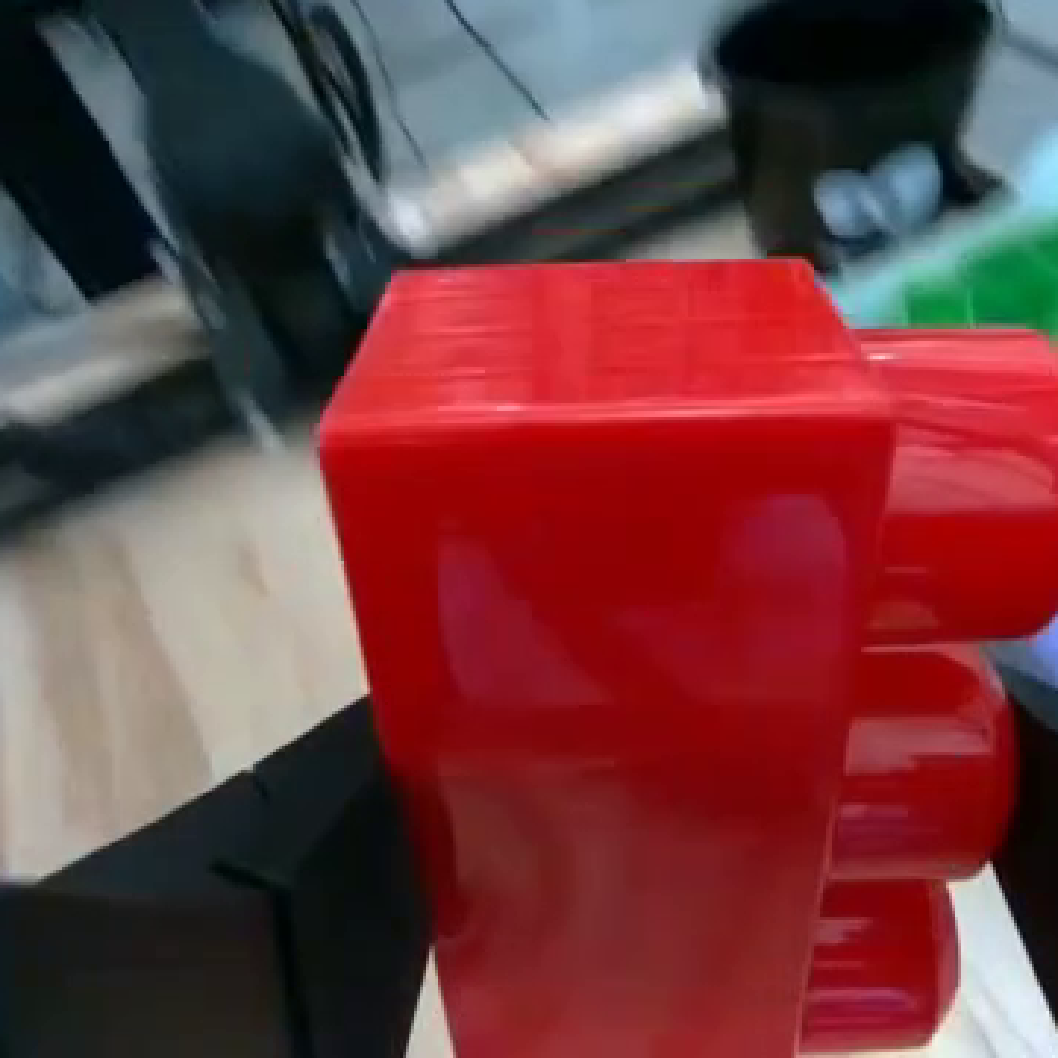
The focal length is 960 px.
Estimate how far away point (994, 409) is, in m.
0.08
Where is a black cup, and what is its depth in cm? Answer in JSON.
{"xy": [812, 104], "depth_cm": 44.4}
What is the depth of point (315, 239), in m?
0.49
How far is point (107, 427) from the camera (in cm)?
51.7
